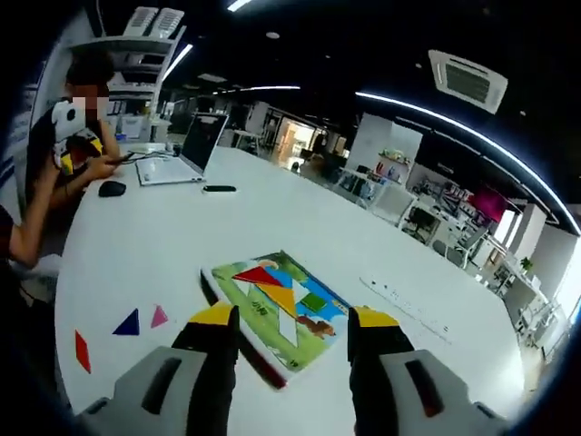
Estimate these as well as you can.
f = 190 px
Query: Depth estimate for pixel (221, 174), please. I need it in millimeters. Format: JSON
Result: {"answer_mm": 822}
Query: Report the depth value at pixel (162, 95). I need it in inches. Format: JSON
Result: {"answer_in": 147.2}
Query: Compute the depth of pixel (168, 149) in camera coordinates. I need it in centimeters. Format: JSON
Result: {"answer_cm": 98.8}
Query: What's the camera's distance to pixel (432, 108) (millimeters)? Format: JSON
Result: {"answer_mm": 2370}
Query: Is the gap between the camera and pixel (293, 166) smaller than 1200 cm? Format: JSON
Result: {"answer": true}
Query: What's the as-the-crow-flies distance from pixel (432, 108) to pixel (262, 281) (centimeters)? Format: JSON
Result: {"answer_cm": 394.8}
